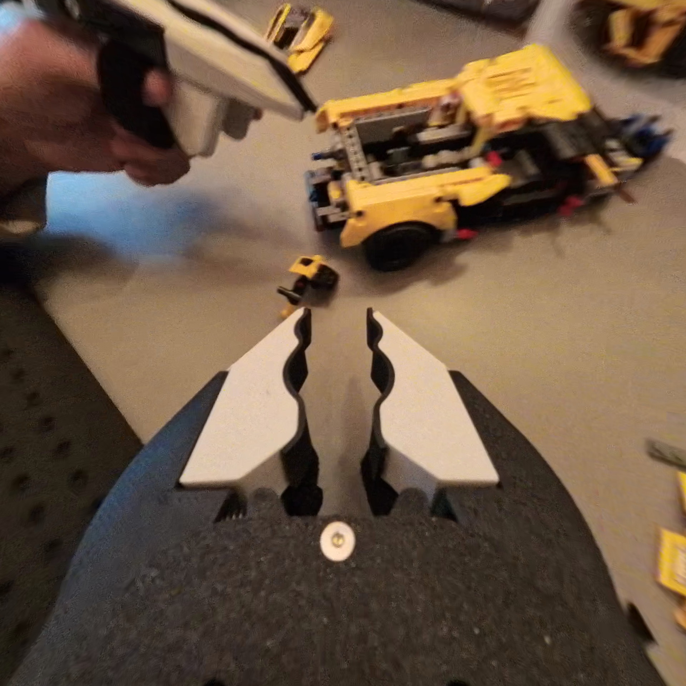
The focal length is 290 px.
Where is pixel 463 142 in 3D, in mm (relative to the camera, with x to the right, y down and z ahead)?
(81, -135, 193)

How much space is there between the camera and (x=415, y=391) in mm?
86

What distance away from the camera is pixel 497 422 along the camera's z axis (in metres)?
0.076

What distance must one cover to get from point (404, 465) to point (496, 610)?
0.028 m

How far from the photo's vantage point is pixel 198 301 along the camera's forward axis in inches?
8.57

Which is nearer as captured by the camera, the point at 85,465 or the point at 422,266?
the point at 85,465

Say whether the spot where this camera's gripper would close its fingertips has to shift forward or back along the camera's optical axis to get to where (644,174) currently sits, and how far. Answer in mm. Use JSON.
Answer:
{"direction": "forward", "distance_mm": 72}

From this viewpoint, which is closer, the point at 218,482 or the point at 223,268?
the point at 218,482

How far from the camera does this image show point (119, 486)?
2.43 inches

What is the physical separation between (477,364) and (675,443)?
10.9 centimetres

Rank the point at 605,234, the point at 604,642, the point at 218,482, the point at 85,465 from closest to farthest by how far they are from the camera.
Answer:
the point at 604,642 < the point at 218,482 < the point at 85,465 < the point at 605,234

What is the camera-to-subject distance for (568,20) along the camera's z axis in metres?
0.223

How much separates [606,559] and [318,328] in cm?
19.9

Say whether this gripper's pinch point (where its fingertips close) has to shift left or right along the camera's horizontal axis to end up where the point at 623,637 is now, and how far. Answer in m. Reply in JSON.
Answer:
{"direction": "right", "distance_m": 0.042}

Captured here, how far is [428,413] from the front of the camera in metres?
0.079

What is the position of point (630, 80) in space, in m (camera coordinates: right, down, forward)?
(0.220, -0.201, 0.220)

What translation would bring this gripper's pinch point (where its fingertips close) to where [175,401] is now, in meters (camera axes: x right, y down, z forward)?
(-0.110, 0.054, 0.039)

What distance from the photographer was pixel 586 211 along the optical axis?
0.712 feet

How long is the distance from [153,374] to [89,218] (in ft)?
0.570

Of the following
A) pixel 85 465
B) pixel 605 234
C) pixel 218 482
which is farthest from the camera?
pixel 605 234

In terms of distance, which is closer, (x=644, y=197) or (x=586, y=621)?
(x=586, y=621)

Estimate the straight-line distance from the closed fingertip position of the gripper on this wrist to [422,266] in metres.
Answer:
0.095

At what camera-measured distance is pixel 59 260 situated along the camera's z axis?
24.3 centimetres

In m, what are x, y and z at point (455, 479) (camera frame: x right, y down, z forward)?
(0.025, 0.030, 0.063)

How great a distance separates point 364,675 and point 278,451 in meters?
0.040

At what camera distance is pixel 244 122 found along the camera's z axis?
0.632 feet

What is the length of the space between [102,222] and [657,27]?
0.447 m
